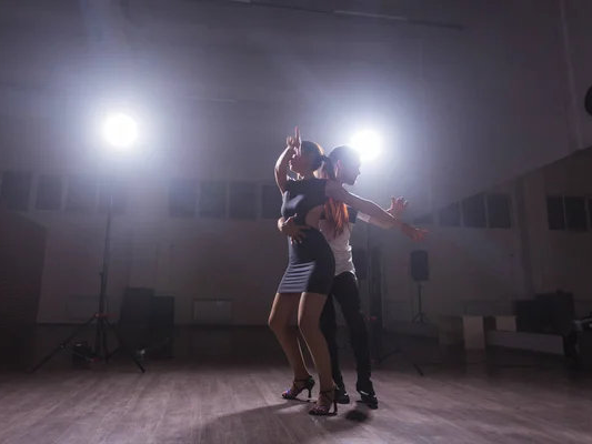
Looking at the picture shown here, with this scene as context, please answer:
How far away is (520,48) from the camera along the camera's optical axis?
4.39 meters

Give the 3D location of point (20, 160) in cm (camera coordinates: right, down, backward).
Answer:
(-610, -136, -862)

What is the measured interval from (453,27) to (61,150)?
8.19m

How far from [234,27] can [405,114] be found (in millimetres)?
3146

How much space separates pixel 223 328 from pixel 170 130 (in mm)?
4362

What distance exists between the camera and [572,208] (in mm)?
8142

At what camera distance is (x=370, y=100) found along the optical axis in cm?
637

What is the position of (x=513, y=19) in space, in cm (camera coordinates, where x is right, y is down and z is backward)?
(248, -231, -445)

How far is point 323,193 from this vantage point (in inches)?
76.4

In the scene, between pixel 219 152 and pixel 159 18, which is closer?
pixel 159 18

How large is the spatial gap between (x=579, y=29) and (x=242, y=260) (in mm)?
7307

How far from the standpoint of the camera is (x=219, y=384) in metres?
2.56

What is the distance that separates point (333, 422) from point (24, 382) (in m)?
2.13

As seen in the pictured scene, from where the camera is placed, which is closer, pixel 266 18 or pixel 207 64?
pixel 266 18

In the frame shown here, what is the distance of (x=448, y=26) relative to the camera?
4855 millimetres

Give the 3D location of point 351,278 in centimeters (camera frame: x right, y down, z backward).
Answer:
(30, 30, -208)

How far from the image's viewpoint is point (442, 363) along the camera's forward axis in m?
3.72

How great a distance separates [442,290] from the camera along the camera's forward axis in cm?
901

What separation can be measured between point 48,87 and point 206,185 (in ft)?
12.2

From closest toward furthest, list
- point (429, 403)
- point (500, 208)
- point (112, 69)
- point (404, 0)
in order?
point (429, 403)
point (404, 0)
point (112, 69)
point (500, 208)

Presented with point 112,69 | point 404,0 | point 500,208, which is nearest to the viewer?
point 404,0

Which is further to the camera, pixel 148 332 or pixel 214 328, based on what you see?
pixel 214 328

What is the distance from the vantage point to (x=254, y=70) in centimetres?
592
